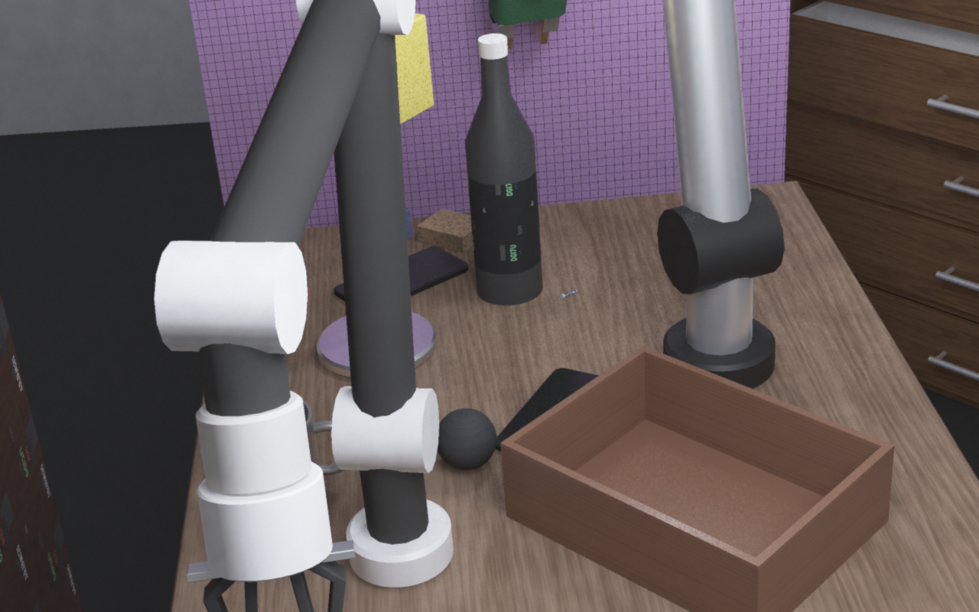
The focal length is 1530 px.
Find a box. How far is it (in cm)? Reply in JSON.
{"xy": [447, 230], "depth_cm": 183.8}
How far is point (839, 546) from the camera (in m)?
1.28
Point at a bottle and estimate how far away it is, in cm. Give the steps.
Position in the image: (502, 187)
Endpoints: (491, 33), (512, 304)
Size in the image = √((512 − 491)² + (304 − 33)²) = 272 px
True size ≈ 30.7 cm
Distance = focal length × true size ÷ size in the image = 1530 × 30.7 ÷ 272 = 172.7 cm
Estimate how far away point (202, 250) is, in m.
0.94
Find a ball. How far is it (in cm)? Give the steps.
Position in the image: (466, 438)
Endpoints: (465, 468), (469, 408)
Size in the image = √((469 − 465)² + (468 − 408)²) = 60 px
True size ≈ 5.6 cm
Distance = focal length × true size ÷ size in the image = 1530 × 5.6 ÷ 60 = 142.8 cm
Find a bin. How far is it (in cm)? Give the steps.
Position in the image: (701, 480)
Endpoints: (528, 424), (854, 553)
Size in the image = √((854 − 528)² + (553 − 424)²) = 351 px
True size ≈ 30.1 cm
Distance = focal length × true size ÷ size in the image = 1530 × 30.1 ÷ 351 = 131.2 cm
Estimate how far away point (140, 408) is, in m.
2.77
